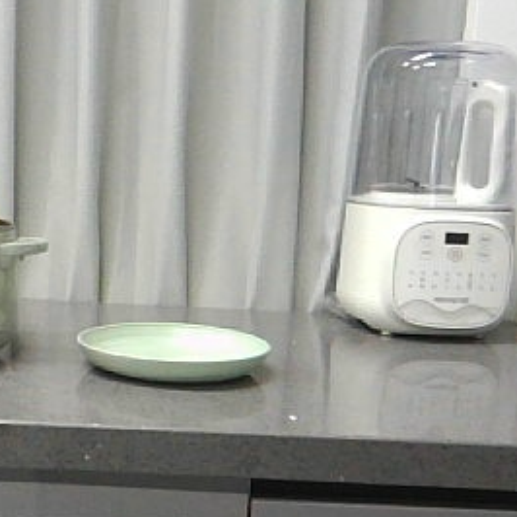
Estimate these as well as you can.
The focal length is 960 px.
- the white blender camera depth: 1173 mm
